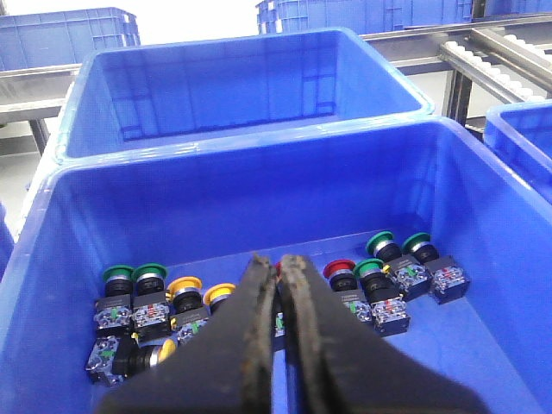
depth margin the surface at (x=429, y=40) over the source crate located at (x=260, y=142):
64 cm.
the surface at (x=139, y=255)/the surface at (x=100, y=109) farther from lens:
The surface at (x=100, y=109).
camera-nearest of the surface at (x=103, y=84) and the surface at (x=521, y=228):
The surface at (x=521, y=228).
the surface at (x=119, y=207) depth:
44 cm.
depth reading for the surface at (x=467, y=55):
102 cm.
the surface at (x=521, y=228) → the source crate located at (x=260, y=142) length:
25 cm.
